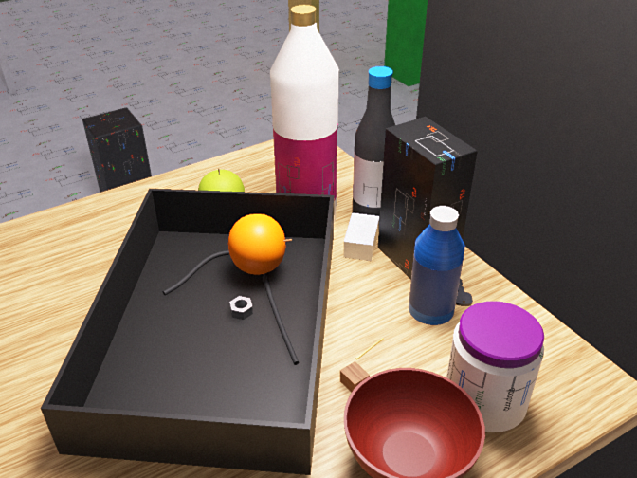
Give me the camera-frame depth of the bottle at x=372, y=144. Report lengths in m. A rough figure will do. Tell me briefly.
The depth is 0.89 m.
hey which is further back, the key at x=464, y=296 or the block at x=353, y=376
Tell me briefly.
The farther one is the key.
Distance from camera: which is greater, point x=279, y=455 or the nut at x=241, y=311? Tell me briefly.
The nut at x=241, y=311 is further.
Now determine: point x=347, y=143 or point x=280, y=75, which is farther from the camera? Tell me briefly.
Point x=347, y=143 is the farther one.
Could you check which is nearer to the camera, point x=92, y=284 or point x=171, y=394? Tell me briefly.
Point x=171, y=394 is closer.
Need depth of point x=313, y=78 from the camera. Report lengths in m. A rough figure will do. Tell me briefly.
Approximately 0.82 m.
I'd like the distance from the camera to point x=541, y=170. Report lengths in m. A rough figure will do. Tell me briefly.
The depth is 1.12 m.
